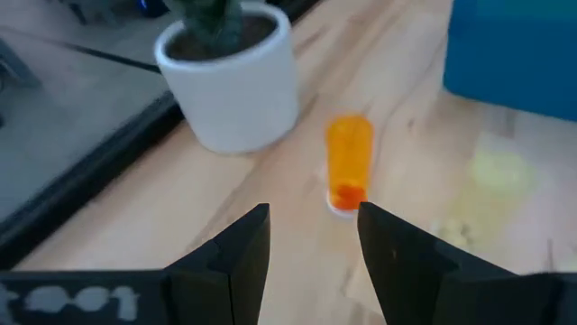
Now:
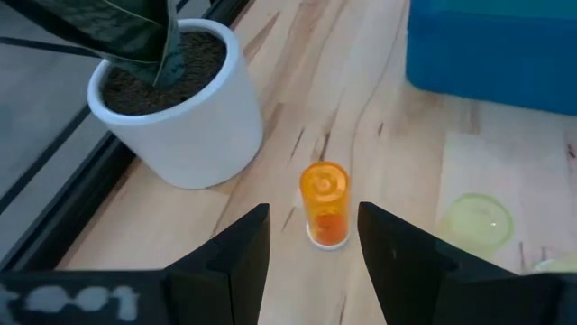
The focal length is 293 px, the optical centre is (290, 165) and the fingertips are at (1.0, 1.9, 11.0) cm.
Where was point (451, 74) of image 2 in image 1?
[487, 79]
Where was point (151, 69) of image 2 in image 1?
[211, 27]
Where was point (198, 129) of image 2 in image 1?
[240, 87]
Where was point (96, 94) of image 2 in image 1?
[162, 47]
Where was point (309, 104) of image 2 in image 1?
[345, 97]
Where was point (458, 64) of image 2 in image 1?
[495, 68]
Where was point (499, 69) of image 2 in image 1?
[536, 76]
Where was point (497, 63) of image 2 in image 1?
[534, 68]
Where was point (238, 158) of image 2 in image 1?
[270, 129]
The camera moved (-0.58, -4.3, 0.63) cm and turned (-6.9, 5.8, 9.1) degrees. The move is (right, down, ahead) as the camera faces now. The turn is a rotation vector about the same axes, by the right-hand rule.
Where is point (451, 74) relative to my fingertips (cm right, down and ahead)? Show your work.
In image 1: (487, 79)
Lens distortion: small
Without the rotation = (487, 79) rotated by (6.9, -5.8, -9.1) degrees = (437, 18)
Disparity in y = 18 - 74 = -56 px
Pixels from centre = 18 - 165 = -147 px
Depth = (focal length · move down - pixels from centre · move ahead) / disparity = (293 · (-4.3) - (-147) · 0.63) / (-56) = (-1259.9 - (-92.61)) / (-56) = -1167.29 / (-56) = 20.8 cm
Right of the camera = (x - centre x) · depth / focal length = (451 - 290) · 20.8 / 293 = 11.4 cm
Down from the camera = (y - centre y) · depth / focal length = (74 - 165) · 20.8 / 293 = -6.5 cm
Offset = (right, down, depth) - fingertips = (11.4, -6.5, 20.8) - (1.0, 1.9, 11.0) = (10.4, -8.4, 9.8) cm
Would the fingertips close on that exact spot? no
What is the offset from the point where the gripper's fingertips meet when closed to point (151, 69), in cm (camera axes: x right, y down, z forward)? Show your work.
In image 1: (211, 27)
Lens distortion: small
Without the rotation = (211, 27) rotated by (6.9, -5.8, -9.1) degrees = (145, -7)
Disparity in y = -7 - 69 = -76 px
Pixels from centre = -7 - 165 = -172 px
Depth = (focal length · move down - pixels from centre · move ahead) / disparity = (293 · (-4.3) - (-172) · 0.63) / (-76) = (-1259.9 - (-108.36)) / (-76) = -1151.54 / (-76) = 15.2 cm
Right of the camera = (x - centre x) · depth / focal length = (151 - 290) · 15.2 / 293 = -7.2 cm
Down from the camera = (y - centre y) · depth / focal length = (69 - 165) · 15.2 / 293 = -5.0 cm
Offset = (right, down, depth) - fingertips = (-7.2, -5.0, 15.2) - (1.0, 1.9, 11.0) = (-8.2, -6.9, 4.2) cm
Would the fingertips close on that exact spot? no
